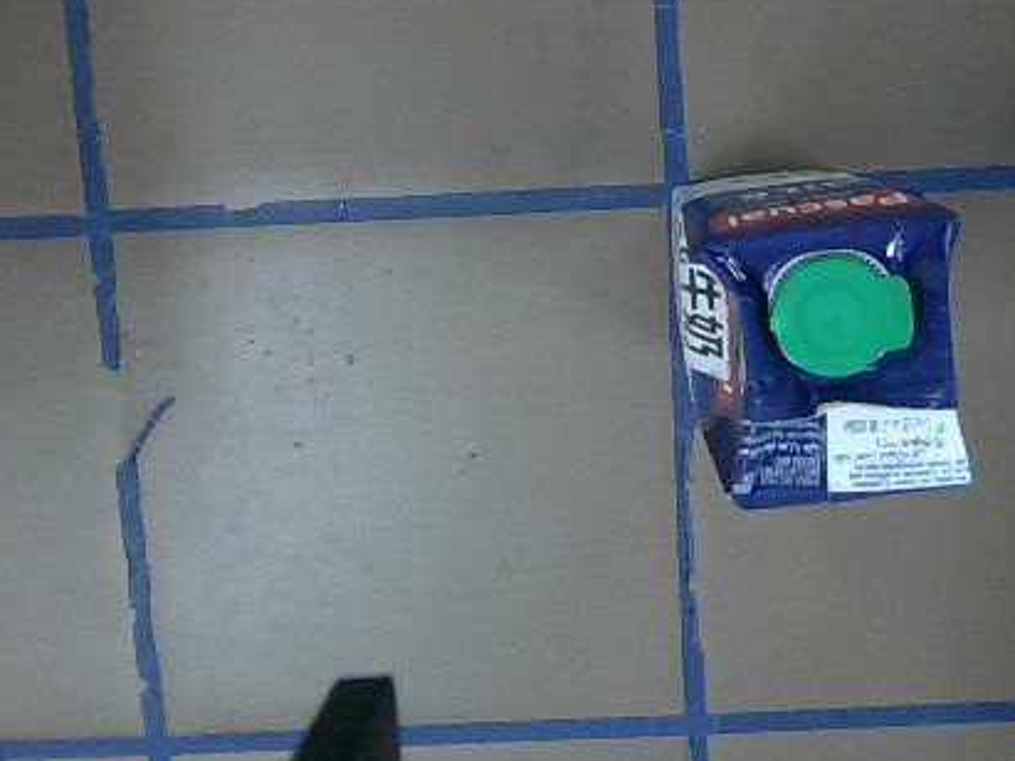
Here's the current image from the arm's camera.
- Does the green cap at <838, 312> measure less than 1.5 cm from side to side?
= no
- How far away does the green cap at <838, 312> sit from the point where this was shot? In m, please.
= 0.292
